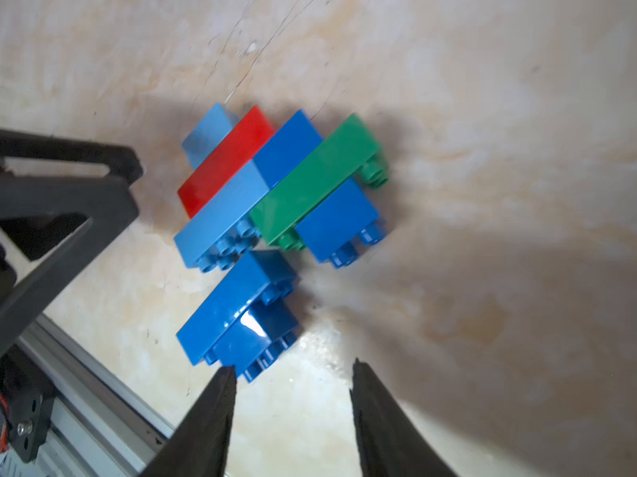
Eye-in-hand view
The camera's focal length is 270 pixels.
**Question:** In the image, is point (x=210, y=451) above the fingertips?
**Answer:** no

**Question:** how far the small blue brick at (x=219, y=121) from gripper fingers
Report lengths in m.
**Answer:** 0.126

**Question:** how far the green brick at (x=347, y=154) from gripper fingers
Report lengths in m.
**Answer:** 0.089

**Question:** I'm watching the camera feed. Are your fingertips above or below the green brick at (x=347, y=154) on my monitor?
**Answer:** below

